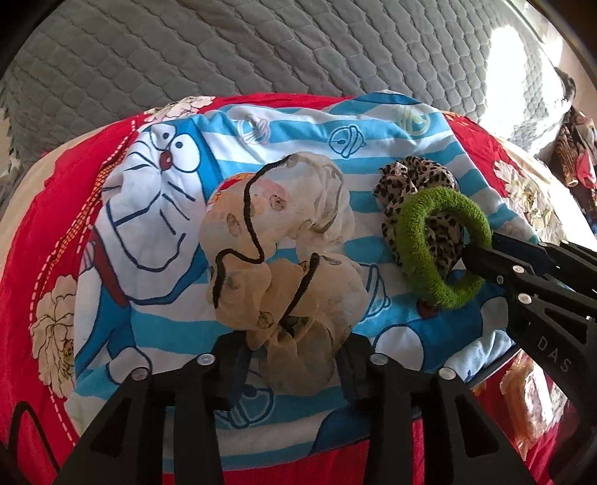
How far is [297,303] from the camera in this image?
0.294 feet

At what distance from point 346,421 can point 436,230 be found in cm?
12.6

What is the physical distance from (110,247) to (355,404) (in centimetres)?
14.5

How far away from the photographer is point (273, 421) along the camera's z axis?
0.088 m

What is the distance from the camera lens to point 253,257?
92 millimetres

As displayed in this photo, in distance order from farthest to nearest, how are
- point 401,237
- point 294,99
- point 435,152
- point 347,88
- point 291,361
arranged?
1. point 347,88
2. point 294,99
3. point 435,152
4. point 401,237
5. point 291,361

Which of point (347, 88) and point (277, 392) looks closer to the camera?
point (277, 392)

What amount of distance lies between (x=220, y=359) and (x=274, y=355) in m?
0.023

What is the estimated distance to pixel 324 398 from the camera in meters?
0.097

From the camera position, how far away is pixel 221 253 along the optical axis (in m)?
0.092

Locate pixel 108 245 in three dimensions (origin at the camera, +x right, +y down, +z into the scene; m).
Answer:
(-0.109, -0.004, 0.102)

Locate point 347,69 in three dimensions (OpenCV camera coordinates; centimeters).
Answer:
(9.7, -34.1, 32.1)

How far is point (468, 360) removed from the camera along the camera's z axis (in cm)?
8.4

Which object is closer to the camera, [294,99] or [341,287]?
[341,287]

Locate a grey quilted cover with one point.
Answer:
[261,49]

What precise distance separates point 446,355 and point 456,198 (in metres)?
0.100

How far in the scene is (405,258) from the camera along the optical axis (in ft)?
0.397

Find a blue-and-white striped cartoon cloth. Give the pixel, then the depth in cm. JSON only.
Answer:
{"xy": [284, 149], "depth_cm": 18.9}

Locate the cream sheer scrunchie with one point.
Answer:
(284, 239)

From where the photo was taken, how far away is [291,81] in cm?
33.0
